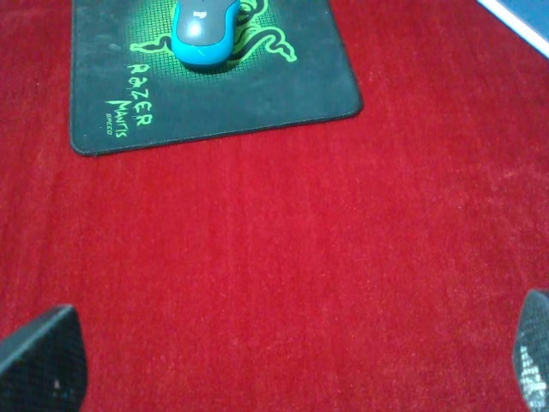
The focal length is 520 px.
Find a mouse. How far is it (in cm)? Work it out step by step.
Location: (204, 23)
Opposite edges: (171, 33), (233, 33)
Size in pixels = 233 - 171 = 62 px
Physical size ≈ 5.4 cm
Depth = focal length * physical size / size in pixels = 520 * 5.4 / 62 = 45.3 cm
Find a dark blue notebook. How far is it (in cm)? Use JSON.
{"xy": [525, 16], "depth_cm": 48.8}
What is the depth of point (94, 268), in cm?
37.4
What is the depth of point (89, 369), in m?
0.091
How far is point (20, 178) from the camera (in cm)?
41.2
